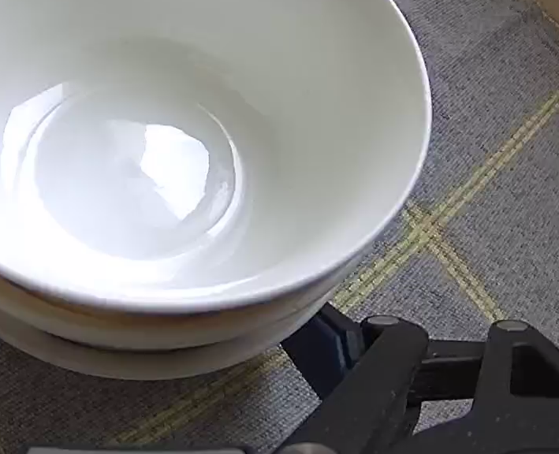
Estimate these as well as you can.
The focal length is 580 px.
The photo places the spot at [482, 274] at a depth of 203 millimetres.
Between the spot at [341, 86] and the spot at [371, 279], the one that comes first in depth is the spot at [341, 86].
The spot at [61, 434] appears at a camera distance of 148 millimetres.
The depth of the spot at [132, 437] is 152 millimetres.
The spot at [49, 63] is at a depth of 123 millimetres.
